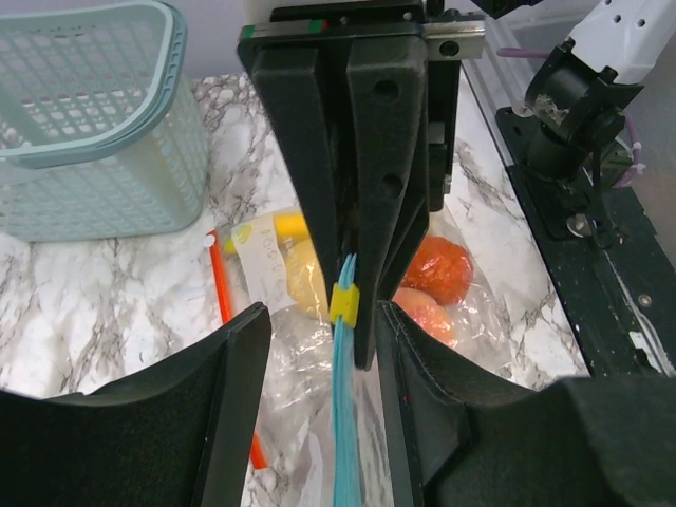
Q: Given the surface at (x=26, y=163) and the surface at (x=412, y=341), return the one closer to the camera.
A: The surface at (x=412, y=341)
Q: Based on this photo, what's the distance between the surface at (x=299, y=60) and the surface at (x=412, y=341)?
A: 0.087 metres
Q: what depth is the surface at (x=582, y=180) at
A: 0.473 metres
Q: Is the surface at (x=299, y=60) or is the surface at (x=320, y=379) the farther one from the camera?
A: The surface at (x=320, y=379)
